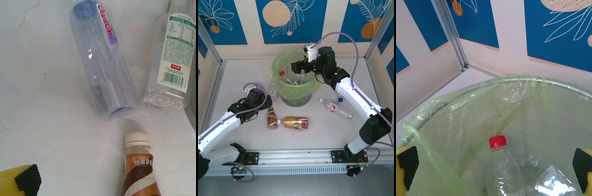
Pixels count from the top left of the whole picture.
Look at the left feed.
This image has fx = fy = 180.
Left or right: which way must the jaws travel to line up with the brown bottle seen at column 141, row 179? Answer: Right, judging by the image.
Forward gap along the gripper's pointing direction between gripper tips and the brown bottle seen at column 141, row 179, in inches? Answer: The brown bottle seen at column 141, row 179 is 2.9 inches ahead.
